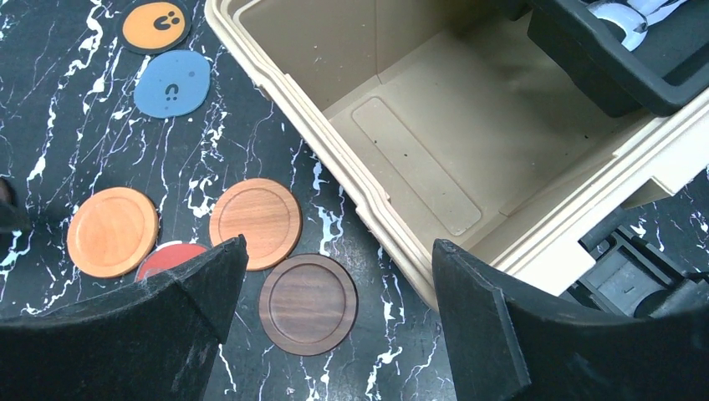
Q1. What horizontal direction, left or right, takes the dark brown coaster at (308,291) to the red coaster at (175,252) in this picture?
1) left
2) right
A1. 1

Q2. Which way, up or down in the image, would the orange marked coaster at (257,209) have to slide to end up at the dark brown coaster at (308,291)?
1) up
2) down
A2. 2

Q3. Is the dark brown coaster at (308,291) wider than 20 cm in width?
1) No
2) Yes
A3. 1

